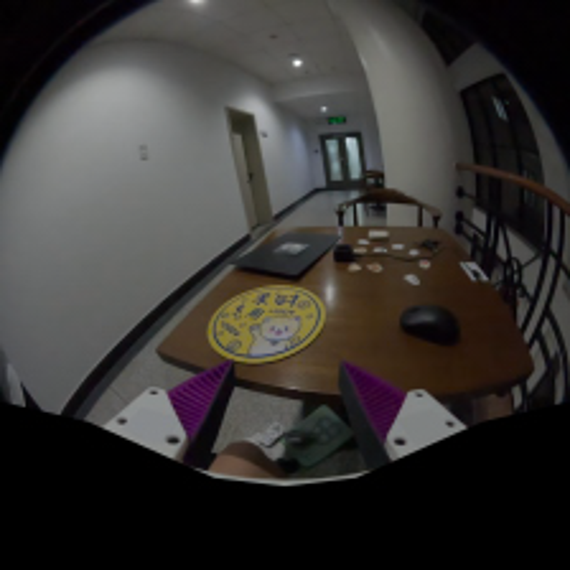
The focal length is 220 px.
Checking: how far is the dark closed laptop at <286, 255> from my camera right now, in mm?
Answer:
633
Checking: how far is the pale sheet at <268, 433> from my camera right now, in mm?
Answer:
883
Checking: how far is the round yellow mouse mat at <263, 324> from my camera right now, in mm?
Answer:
394
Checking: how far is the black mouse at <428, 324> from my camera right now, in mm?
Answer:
284
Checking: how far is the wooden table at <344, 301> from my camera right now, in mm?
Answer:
419
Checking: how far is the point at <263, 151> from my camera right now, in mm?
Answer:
3403
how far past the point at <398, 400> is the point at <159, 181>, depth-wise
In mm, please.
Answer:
1537
